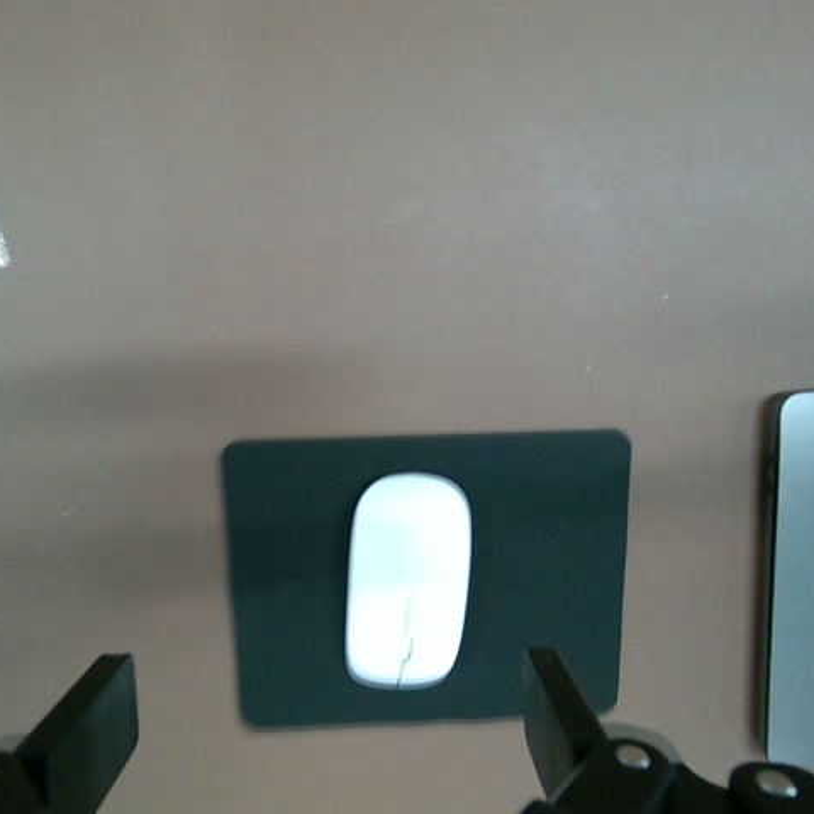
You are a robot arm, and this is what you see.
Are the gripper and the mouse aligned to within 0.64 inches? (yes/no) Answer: no
